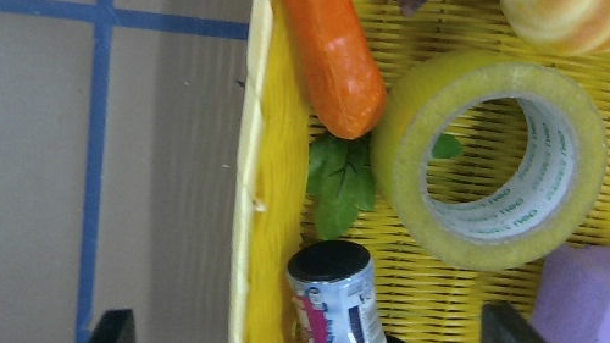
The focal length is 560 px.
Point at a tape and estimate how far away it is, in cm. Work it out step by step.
Position in the image: (510, 227)
Opposite edges: (372, 133), (597, 192)
Span in the image = √((597 - 372)² + (192 - 133)²) = 233 px
Real span ≈ 11.8 cm
Depth = focal length × real span / span in the image = 560 × 11.8 / 233 = 28.4 cm
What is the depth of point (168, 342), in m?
0.369
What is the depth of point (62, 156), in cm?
33.9
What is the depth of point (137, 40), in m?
0.322
